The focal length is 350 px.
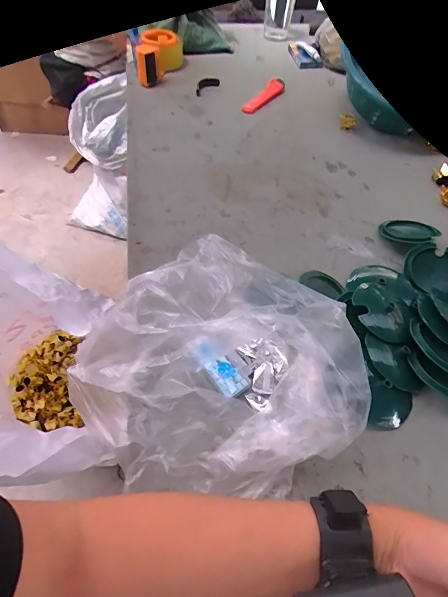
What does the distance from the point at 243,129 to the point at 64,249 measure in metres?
1.05

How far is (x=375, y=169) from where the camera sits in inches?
22.35

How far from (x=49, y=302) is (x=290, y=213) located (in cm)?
34.4

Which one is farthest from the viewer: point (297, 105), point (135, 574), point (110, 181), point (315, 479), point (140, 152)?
point (110, 181)

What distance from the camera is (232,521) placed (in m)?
0.24

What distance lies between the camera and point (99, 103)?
1.01m

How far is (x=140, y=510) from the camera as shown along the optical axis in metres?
0.24

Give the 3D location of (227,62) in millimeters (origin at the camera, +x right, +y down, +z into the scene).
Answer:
(7, -485, 713)

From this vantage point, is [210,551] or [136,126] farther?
[136,126]

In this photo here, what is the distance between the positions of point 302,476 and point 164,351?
0.544 ft

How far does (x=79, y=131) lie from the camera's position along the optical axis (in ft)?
3.54

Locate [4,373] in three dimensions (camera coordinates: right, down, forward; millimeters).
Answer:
(-501, 172, 792)

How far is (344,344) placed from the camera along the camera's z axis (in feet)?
0.91

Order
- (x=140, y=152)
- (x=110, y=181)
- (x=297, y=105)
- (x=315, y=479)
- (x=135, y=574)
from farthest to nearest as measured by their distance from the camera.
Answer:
(x=110, y=181)
(x=297, y=105)
(x=140, y=152)
(x=315, y=479)
(x=135, y=574)

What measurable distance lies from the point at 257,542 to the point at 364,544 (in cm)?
7.3

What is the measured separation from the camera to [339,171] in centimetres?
55.8

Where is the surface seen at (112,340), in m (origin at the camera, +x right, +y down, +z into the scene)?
(-0.095, 0.036, 0.296)

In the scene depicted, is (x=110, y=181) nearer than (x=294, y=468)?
No

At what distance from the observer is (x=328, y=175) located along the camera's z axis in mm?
552

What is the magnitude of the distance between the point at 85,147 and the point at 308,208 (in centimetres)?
86.8

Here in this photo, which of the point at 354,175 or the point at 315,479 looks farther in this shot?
the point at 354,175

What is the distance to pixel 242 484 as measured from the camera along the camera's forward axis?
286 millimetres

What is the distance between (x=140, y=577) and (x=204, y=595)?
0.04m
